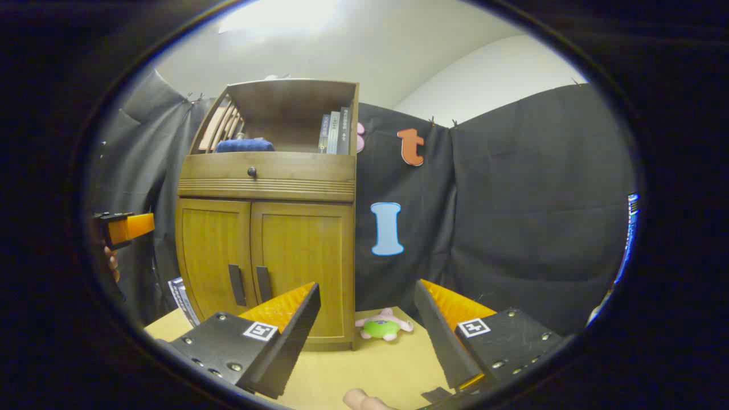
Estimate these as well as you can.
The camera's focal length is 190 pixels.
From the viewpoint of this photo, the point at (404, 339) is 20.8 inches away.
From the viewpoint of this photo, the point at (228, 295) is 14.3 inches away.
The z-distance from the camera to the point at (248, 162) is 16.5 inches.
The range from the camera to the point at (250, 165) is 16.6 inches.
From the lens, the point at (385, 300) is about 35.0 inches away.
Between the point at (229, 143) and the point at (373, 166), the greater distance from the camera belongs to the point at (373, 166).
